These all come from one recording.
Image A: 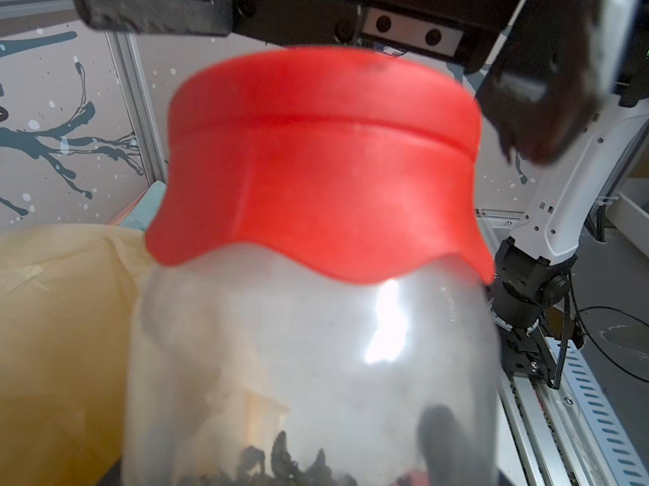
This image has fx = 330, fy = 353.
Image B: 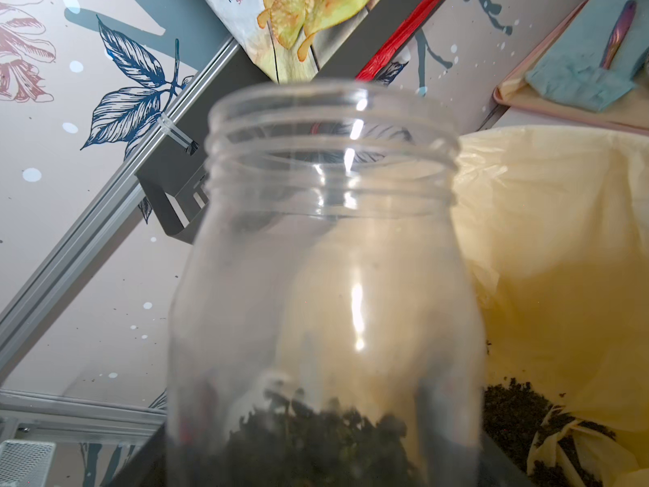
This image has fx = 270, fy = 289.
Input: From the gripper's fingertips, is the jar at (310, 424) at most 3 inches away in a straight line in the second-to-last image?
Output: Yep
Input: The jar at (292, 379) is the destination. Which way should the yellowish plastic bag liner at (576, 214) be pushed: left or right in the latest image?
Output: Left
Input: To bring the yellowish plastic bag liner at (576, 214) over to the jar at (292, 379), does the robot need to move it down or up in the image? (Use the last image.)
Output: Down
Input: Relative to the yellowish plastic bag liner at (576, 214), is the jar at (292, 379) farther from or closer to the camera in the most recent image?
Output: Closer
